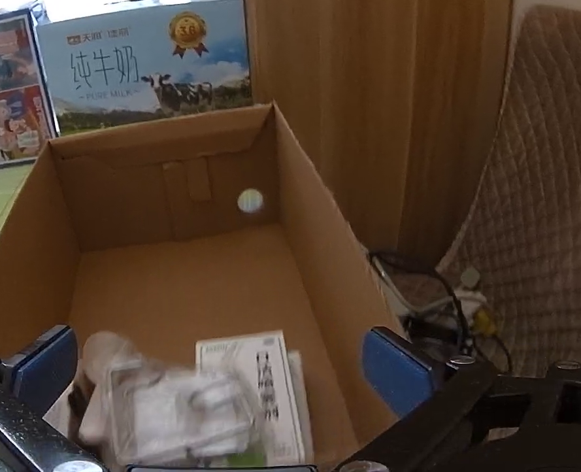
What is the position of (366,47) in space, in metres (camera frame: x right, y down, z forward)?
(0.129, -0.299, 0.740)

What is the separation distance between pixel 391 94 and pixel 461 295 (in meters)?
0.363

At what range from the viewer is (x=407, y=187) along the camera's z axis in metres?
0.917

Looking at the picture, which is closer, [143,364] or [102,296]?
[143,364]

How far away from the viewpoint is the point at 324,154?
2.745 ft

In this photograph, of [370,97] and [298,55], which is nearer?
[298,55]

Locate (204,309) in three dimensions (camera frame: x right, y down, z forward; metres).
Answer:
(-0.071, 0.061, 0.400)

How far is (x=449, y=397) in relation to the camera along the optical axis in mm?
82

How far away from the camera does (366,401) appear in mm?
280

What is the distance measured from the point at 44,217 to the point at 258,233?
205mm

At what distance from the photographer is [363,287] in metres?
0.247

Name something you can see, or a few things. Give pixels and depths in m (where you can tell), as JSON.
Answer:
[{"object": "white leaflet", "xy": [261, 391]}, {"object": "clear plastic packet", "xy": [170, 404]}, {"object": "open cardboard box", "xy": [6, 260], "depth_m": 0.276}]

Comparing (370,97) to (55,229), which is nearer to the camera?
(55,229)

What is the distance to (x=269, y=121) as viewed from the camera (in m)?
0.421

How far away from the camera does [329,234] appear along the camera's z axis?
0.302 m

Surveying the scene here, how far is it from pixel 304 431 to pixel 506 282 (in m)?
0.636

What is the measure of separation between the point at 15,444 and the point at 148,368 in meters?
0.196

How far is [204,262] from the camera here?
448 mm
